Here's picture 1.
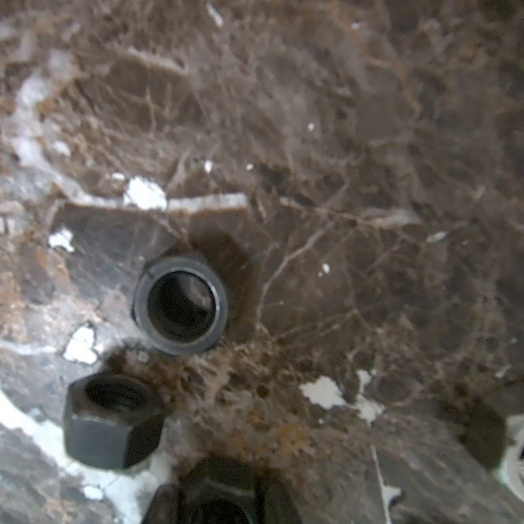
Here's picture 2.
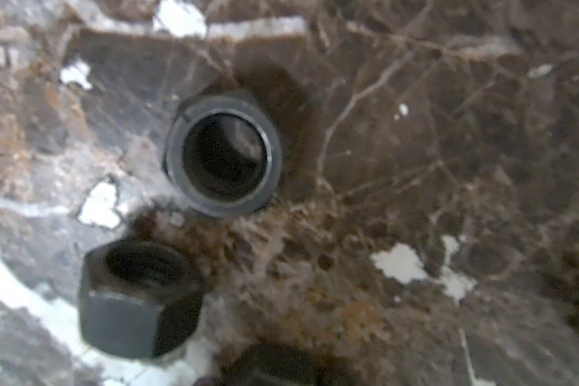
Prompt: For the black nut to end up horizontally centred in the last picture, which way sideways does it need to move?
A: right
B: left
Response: A

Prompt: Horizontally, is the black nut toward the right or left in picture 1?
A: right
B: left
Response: B

